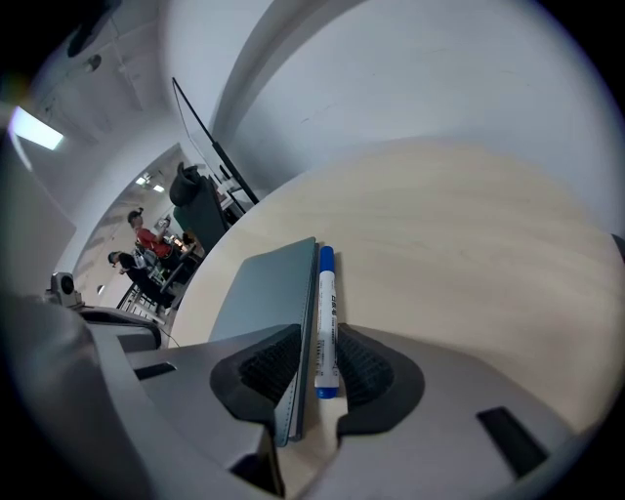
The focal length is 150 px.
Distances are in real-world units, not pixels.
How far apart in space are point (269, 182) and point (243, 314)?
184.4cm

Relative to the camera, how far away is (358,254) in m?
0.176

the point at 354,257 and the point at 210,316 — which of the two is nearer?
the point at 354,257

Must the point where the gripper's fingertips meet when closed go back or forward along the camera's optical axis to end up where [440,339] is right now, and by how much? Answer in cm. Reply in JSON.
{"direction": "back", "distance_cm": 3.0}

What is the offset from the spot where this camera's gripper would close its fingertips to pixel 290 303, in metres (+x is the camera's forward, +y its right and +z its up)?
(0.040, -0.018, -0.002)

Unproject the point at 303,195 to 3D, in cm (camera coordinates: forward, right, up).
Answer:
(44.7, -3.7, 17.2)

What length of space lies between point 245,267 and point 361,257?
20.4 cm

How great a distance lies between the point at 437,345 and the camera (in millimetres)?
75

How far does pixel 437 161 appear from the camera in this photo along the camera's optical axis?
0.251 m

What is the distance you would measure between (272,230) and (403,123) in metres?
0.728

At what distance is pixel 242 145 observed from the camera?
140.9 centimetres

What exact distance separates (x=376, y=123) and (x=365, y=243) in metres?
0.748

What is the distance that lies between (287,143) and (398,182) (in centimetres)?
111.6

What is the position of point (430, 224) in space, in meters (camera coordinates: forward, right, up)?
(0.154, 0.142, 0.033)

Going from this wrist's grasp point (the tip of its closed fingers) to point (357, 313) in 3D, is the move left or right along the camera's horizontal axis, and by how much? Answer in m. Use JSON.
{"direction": "right", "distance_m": 0.046}

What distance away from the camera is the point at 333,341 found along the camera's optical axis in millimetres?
111

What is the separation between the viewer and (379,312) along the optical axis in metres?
0.119

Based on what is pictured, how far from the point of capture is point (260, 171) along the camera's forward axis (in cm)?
162.1

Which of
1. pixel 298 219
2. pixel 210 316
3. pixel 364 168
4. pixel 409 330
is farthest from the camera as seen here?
pixel 364 168

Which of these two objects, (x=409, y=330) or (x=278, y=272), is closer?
(x=409, y=330)

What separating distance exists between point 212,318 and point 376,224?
0.315 meters

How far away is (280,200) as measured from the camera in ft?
1.768

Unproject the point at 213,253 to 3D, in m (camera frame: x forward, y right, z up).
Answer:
(0.503, -0.390, -0.011)

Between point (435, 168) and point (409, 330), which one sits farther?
point (435, 168)

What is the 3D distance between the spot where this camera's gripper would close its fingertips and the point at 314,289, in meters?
0.047

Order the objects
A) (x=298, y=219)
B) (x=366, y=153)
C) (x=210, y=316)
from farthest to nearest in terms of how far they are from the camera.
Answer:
1. (x=366, y=153)
2. (x=298, y=219)
3. (x=210, y=316)

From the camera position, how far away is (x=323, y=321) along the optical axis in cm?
12.0
